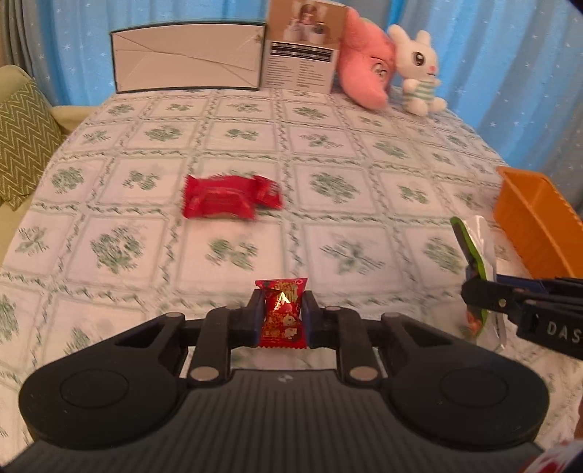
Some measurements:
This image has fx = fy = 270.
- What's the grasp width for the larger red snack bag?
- About 3.5 centimetres across.
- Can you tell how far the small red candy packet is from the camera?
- The camera is 13.4 centimetres from the small red candy packet.
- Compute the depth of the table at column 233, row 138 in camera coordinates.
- Looks like 31.7 centimetres.
